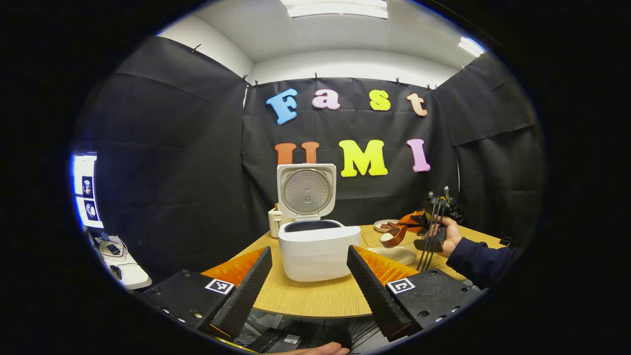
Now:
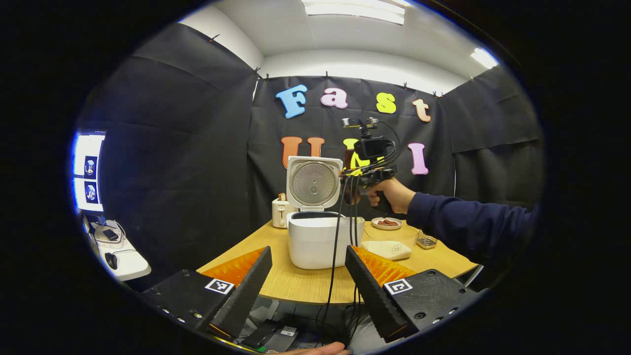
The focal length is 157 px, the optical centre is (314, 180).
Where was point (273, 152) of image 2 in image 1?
[267, 160]
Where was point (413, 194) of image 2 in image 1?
moved
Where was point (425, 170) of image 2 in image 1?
[427, 167]
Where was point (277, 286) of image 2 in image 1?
[271, 299]
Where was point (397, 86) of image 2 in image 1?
[389, 81]
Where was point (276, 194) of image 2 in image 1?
[273, 203]
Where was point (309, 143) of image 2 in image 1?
[303, 148]
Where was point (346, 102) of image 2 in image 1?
[339, 102]
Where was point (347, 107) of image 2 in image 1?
[340, 108]
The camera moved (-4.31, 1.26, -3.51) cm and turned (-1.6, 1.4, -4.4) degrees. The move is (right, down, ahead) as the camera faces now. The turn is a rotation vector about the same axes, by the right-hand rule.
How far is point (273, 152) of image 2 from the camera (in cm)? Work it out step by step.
Same point in image 1: (267, 160)
Lens distortion: small
Corrected for the turn = (267, 160) rotated by (1.6, -1.4, 4.4) degrees = (264, 152)
Disparity in x = 264 − 273 = -9 px, too small to triangulate
Estimated depth ≈ 111.0 cm
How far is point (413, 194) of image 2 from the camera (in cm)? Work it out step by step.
Same point in image 1: it moved, so can't triangulate
Estimated depth ≈ 30.8 cm
